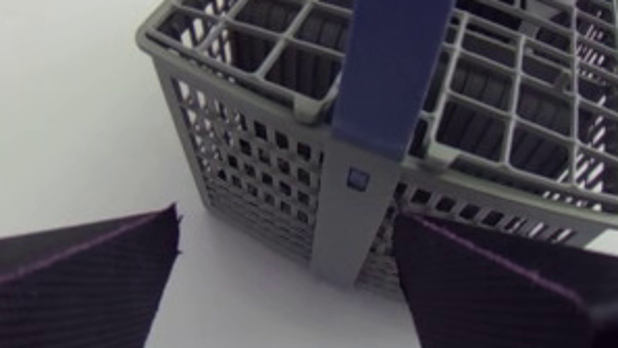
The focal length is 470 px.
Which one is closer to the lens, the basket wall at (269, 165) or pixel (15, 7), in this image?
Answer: The basket wall at (269, 165).
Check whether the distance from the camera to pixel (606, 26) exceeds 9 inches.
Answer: No.
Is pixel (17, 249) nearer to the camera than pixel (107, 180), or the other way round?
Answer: Pixel (17, 249).
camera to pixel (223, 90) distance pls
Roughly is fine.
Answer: 5 inches.
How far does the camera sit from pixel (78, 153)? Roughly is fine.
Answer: 10 inches.
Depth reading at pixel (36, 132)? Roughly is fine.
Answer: 10 inches.
